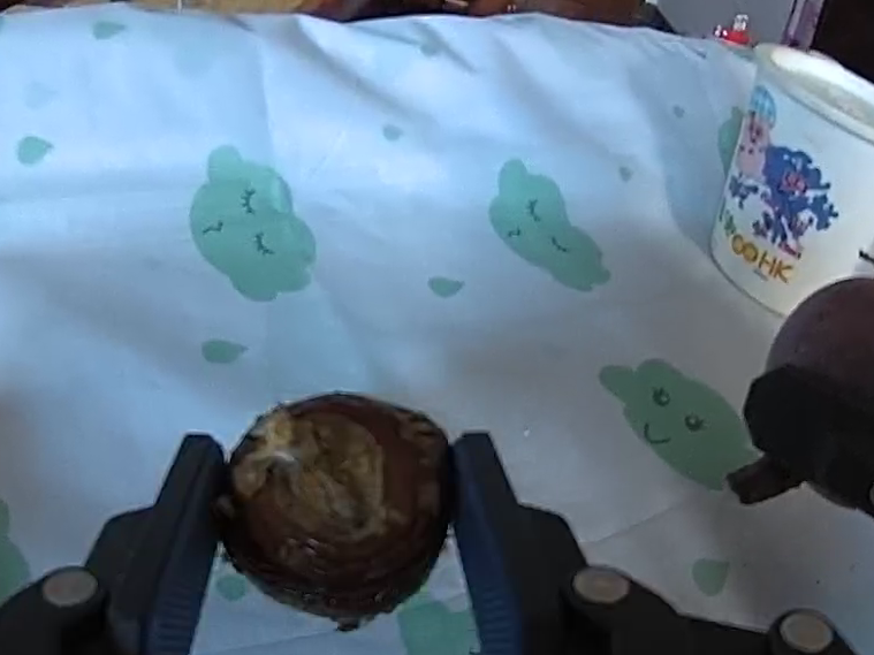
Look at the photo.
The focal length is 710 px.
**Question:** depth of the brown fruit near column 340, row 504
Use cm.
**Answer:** About 10.2 cm.

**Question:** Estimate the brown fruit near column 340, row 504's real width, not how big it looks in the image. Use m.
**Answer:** About 0.035 m.

